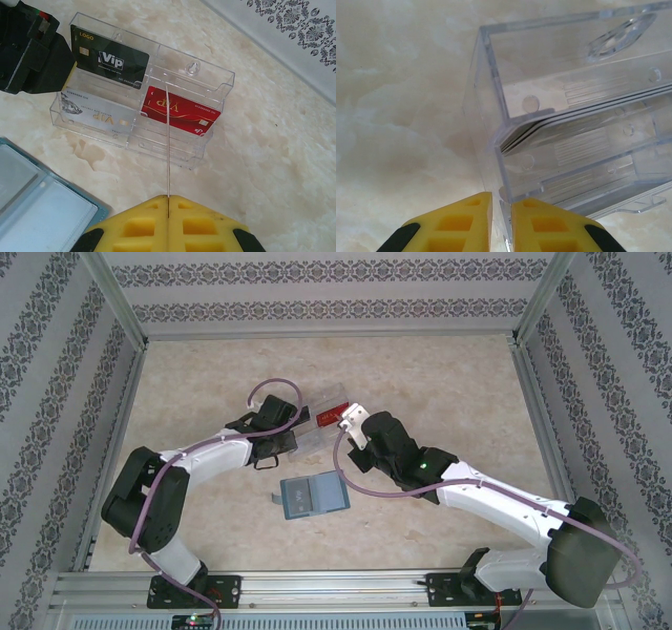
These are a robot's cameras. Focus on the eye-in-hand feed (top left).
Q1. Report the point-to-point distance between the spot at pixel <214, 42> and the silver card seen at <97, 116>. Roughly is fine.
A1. 30 centimeters.

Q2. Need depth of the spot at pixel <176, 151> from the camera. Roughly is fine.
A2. 30 centimeters.

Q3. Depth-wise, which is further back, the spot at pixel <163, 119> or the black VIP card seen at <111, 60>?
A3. The spot at pixel <163, 119>.

